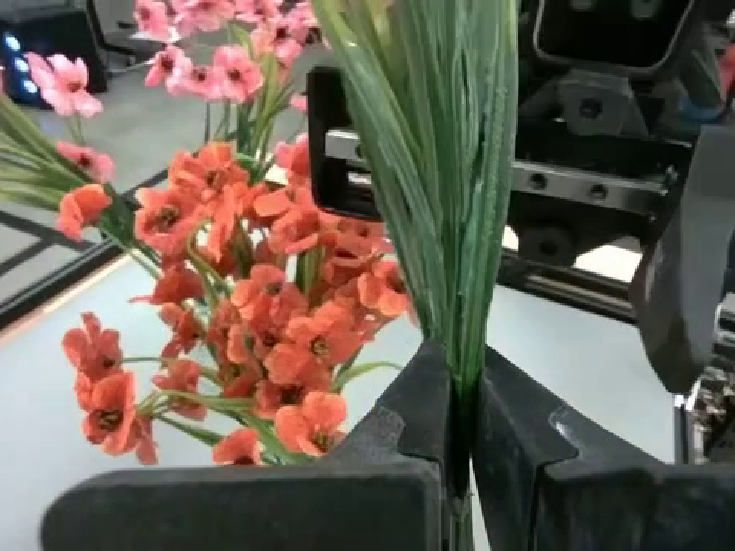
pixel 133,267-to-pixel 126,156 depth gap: 80.7 inches
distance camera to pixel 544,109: 6.3 inches
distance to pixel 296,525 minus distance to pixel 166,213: -7.9 inches
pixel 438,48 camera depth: 3.6 inches
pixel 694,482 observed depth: 1.3 inches
